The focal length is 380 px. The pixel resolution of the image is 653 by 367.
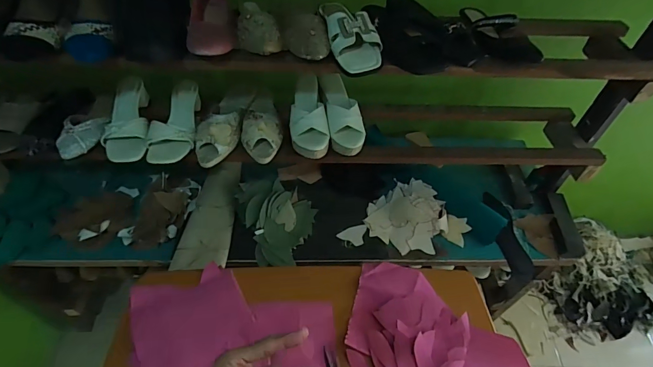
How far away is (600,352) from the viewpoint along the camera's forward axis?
1386 mm

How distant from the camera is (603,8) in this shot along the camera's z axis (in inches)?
33.27

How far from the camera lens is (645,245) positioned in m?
1.746

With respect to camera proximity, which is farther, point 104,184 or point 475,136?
point 475,136

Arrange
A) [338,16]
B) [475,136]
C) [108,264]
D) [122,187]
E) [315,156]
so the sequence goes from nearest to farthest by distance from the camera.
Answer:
[338,16] < [315,156] < [108,264] < [122,187] < [475,136]

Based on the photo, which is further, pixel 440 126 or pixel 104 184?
pixel 440 126

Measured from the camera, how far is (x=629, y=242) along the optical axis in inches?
70.73

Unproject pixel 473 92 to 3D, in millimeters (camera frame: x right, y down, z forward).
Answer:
(395, -245, 1010)

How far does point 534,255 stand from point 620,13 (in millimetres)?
589

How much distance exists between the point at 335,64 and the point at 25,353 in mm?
1238

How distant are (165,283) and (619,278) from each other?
1689 millimetres

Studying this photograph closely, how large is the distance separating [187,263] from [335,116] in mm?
474

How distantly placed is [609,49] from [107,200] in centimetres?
127.6

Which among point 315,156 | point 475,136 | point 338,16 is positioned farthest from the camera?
point 475,136

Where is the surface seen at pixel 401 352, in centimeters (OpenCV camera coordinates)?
(14.2, 31.8, 70.7)

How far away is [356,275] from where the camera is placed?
2.634ft

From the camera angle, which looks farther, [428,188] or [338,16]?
[428,188]

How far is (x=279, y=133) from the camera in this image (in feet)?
2.682

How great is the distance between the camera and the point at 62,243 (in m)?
0.888

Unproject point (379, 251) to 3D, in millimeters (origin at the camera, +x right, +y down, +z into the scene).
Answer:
(135, 172, 954)

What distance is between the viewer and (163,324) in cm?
71.4

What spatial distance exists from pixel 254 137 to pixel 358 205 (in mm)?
373

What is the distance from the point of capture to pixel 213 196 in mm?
934
